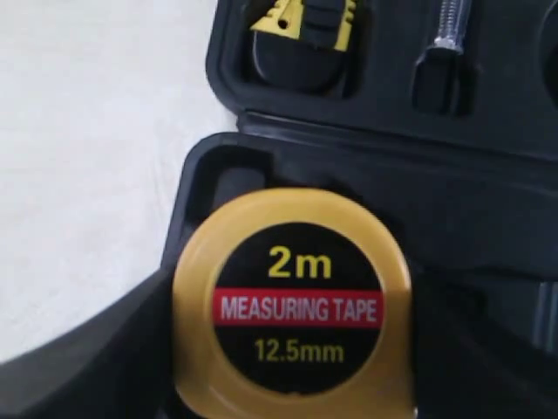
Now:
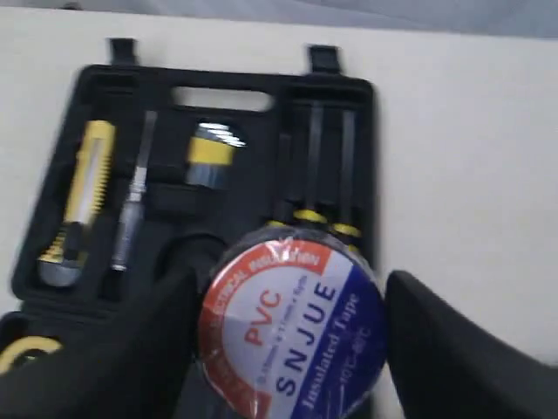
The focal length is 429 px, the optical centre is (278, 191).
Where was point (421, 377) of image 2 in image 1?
on the gripper
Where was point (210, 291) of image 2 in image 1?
moved
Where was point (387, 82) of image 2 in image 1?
out of view
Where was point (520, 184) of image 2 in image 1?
out of view
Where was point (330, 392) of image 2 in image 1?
out of view
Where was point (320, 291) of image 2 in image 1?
out of view
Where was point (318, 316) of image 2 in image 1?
out of view
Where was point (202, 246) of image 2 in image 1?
out of view
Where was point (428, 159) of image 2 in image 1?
out of view
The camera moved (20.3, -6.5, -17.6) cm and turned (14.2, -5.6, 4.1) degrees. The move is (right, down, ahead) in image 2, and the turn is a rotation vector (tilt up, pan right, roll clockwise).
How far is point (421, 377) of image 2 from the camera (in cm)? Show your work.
In image 1: it moves with the camera, so can't triangulate
Depth by eye ≈ 9.2 cm
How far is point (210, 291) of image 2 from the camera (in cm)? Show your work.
In image 1: it moved, so can't triangulate
Depth by eye ≈ 11.5 cm
